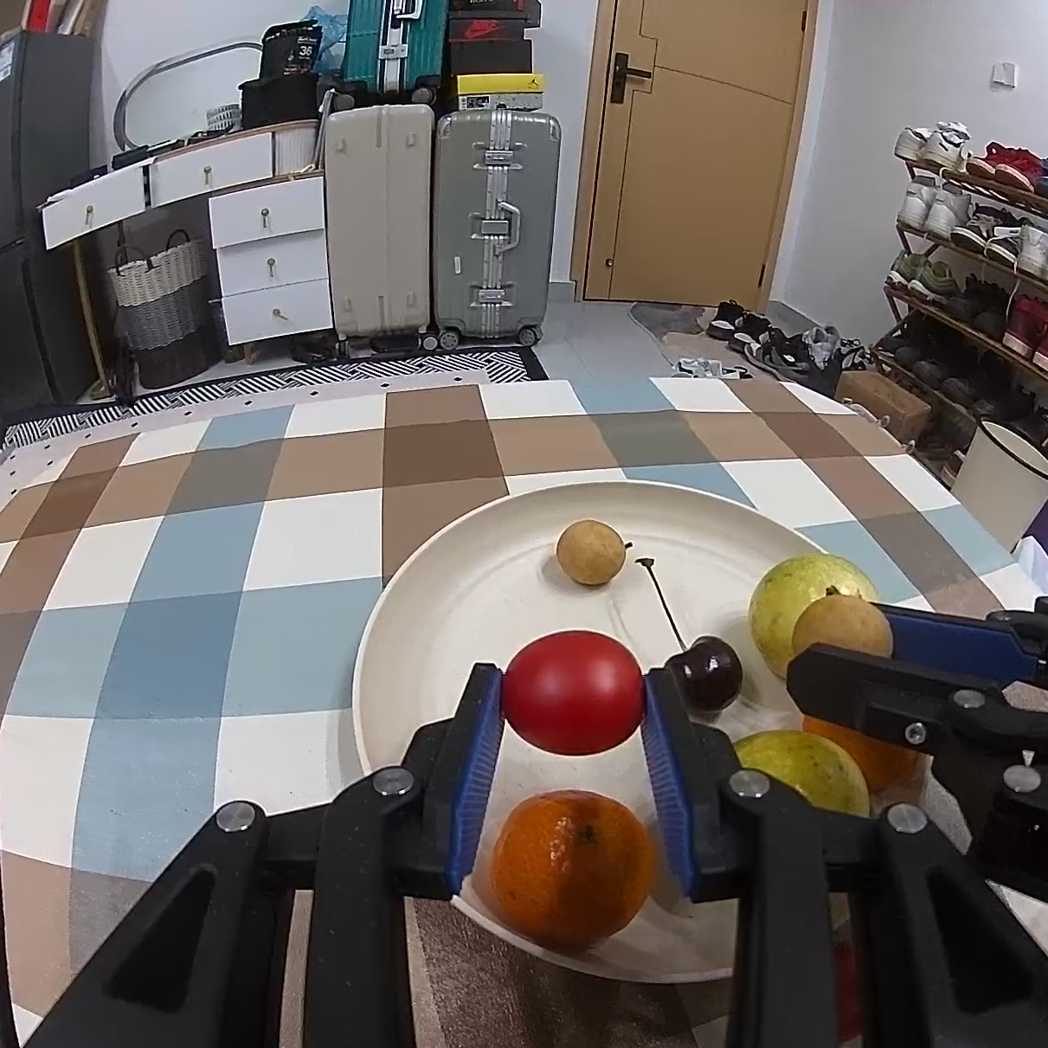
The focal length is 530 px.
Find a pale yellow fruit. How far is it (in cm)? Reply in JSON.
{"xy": [588, 549], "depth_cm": 22.5}
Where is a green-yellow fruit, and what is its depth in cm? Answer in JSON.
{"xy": [810, 763], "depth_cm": 13.6}
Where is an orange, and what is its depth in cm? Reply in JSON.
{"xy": [575, 857], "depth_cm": 12.5}
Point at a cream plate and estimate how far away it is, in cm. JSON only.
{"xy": [483, 588], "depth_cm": 22.5}
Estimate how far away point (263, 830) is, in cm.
6.2
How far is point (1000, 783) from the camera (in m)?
0.07
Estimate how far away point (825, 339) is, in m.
1.91
